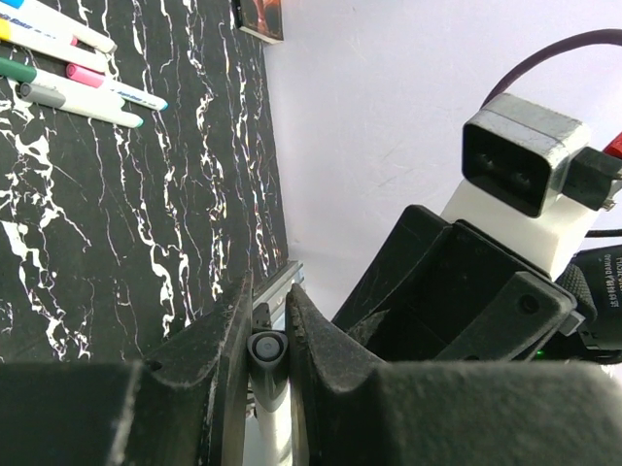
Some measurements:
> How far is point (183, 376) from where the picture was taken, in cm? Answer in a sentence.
From the viewpoint of this photo, point (183, 376) is 6.9 cm away.
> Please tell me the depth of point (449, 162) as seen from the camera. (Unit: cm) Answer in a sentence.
In camera coordinates, point (449, 162) has a depth of 73.3 cm.
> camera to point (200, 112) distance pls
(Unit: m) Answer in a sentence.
From the viewpoint of this photo, point (200, 112) is 0.522 m away.
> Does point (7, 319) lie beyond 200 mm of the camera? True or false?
true
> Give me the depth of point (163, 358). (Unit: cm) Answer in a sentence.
From where the picture was taken, point (163, 358) is about 7.8 cm away.
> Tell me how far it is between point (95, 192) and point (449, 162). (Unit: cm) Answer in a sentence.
The real-world distance between point (95, 192) and point (449, 162) is approximately 57.4 cm.
